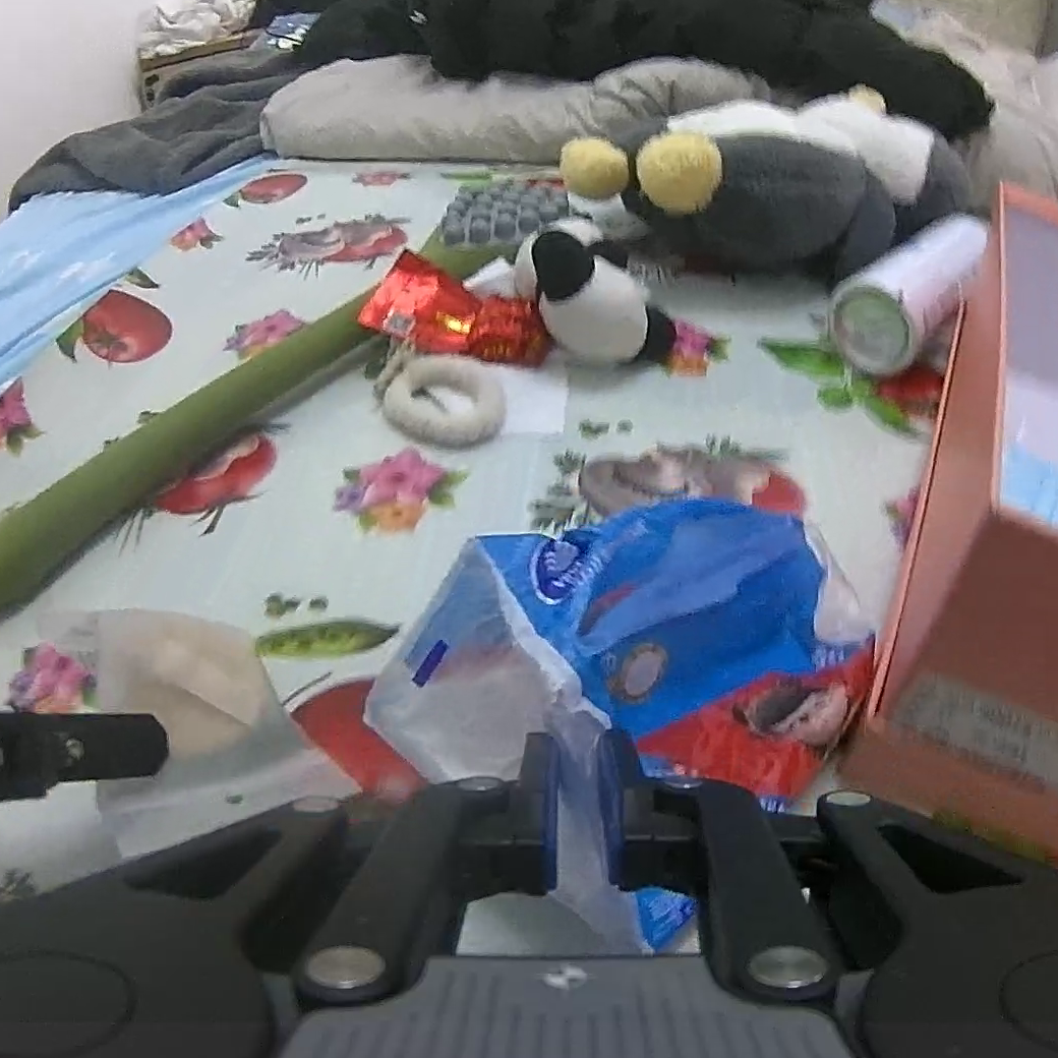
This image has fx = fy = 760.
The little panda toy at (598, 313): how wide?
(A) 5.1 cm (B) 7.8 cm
A

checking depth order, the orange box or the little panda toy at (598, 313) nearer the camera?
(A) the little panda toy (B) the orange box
B

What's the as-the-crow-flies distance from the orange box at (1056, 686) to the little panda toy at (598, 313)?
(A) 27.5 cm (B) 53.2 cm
A

